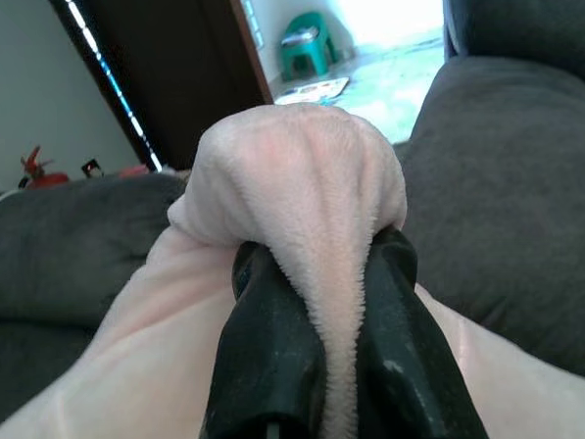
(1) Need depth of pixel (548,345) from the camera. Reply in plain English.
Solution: The camera is separated from pixel (548,345) by 11.1in.
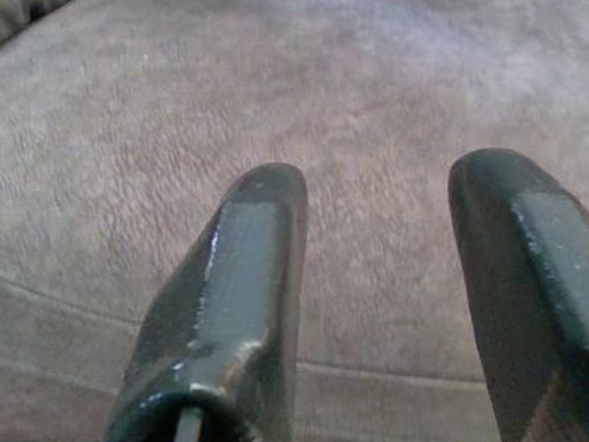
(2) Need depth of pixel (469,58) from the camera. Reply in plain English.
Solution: The camera is separated from pixel (469,58) by 13.9in.
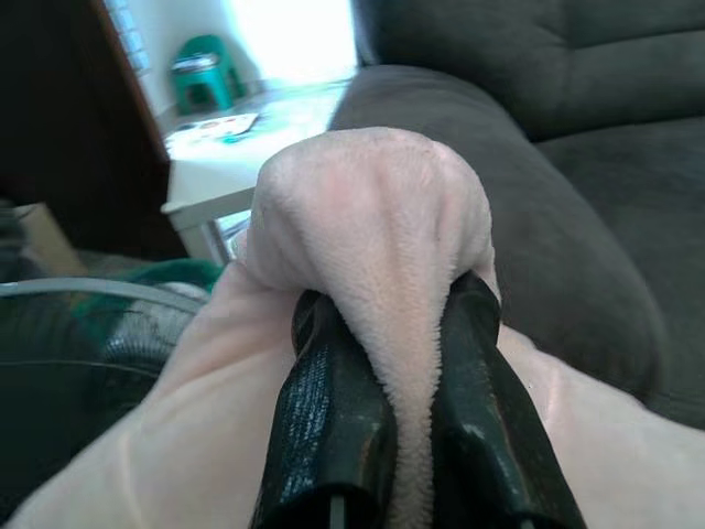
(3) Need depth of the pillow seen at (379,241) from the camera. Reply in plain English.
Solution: The camera is separated from the pillow seen at (379,241) by 2.7in.
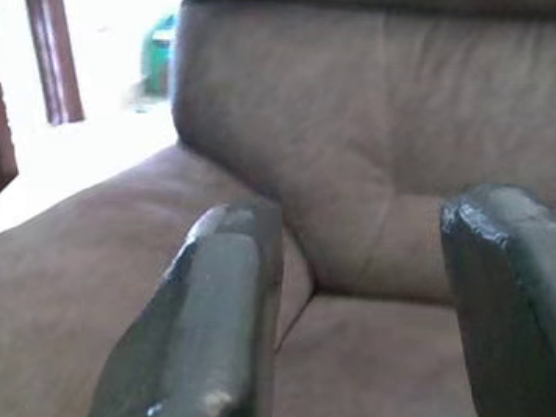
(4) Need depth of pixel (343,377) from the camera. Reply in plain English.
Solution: The camera is separated from pixel (343,377) by 22.3in.
